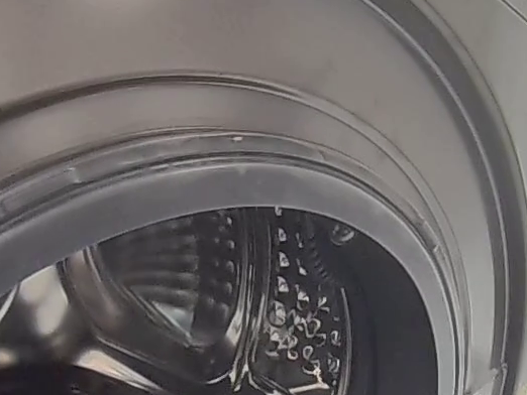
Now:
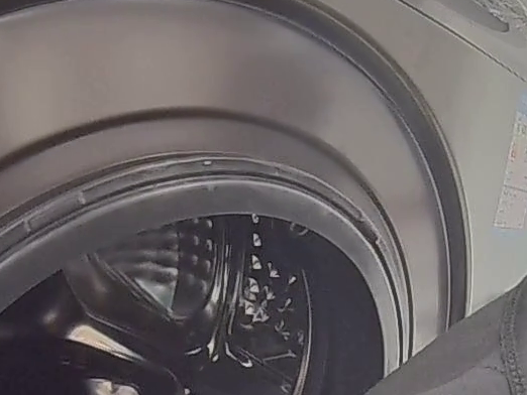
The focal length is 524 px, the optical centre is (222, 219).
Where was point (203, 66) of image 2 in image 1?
[228, 21]
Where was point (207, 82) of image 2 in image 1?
[233, 41]
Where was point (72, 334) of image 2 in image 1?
[81, 359]
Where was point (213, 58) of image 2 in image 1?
[240, 13]
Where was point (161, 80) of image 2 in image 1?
[179, 32]
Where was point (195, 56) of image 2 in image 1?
[222, 7]
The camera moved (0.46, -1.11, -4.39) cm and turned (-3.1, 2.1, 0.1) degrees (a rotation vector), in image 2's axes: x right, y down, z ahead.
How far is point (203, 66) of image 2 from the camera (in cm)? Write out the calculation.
In image 1: (228, 21)
Lens distortion: too large to triangulate
Estimated depth ~ 19.5 cm
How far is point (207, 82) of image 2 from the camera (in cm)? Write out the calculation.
In image 1: (233, 41)
Lens distortion: too large to triangulate
Estimated depth ~ 19.8 cm
